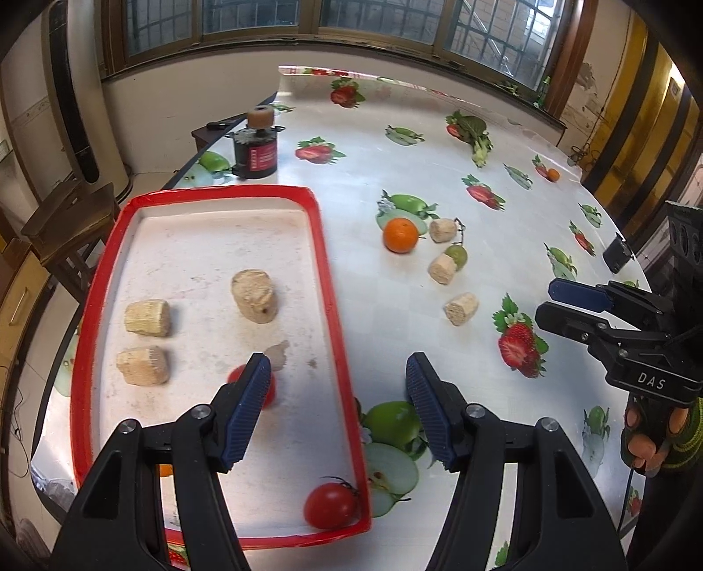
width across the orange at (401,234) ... 0.035 metres
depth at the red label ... 0.299 metres
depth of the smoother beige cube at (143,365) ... 0.141 metres
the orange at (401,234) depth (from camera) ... 0.254 metres
